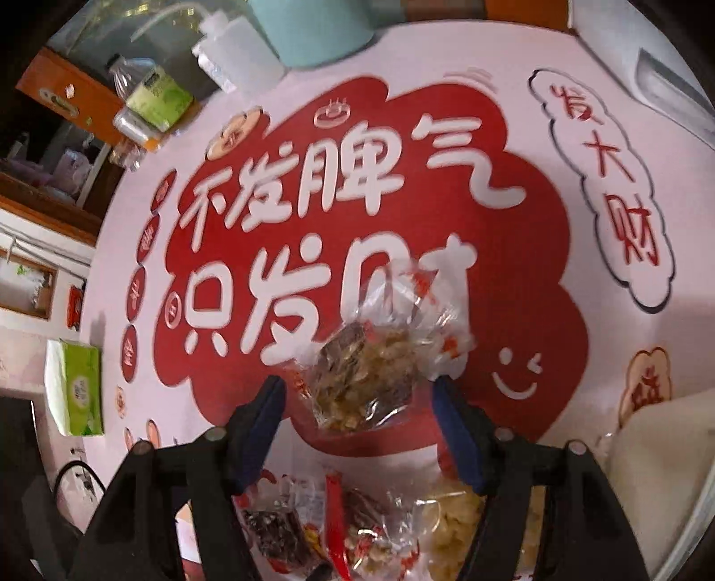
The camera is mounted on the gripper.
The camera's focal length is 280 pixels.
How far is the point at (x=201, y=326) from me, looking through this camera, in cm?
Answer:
Roughly 18.2cm from the viewpoint.
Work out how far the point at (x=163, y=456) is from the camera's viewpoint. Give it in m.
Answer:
About 0.063m.
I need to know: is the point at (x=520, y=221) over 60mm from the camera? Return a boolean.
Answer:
True
